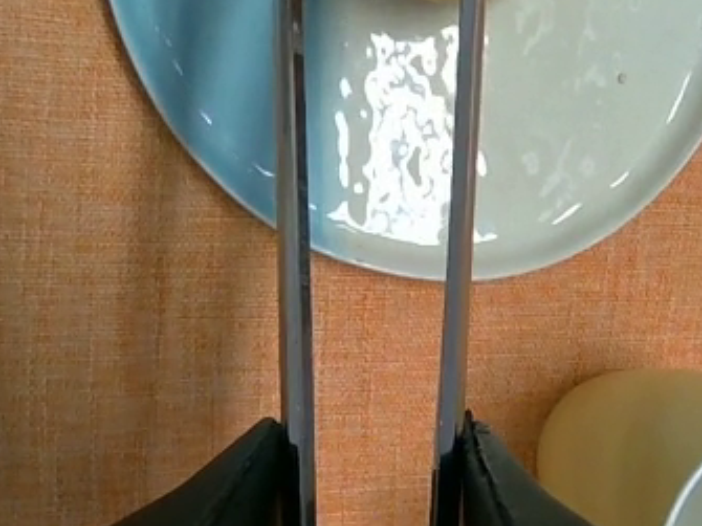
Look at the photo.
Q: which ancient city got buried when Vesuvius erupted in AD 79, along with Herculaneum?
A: Pompeii was buried by that eruption.
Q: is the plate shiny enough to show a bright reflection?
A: Yes, there's a bright patch of light reflecting off it.
Q: What is the distance between the camera and the plate seen at (627, 105)? In centimeters, please.
A: 27.6 cm.
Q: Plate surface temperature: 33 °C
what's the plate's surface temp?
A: The plate's surface is at 33 °C.
Q: Estimate the distance that separates the orange placemat seen at (51, 357) and the plate seen at (627, 105). In centimeters, please.
A: 20.2 cm.
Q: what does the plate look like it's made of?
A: glazed ceramic
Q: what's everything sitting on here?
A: orange woven fabric
Q: please estimate depth for the orange placemat seen at (51, 357)
In centimeters, please.
A: 25.3 cm.
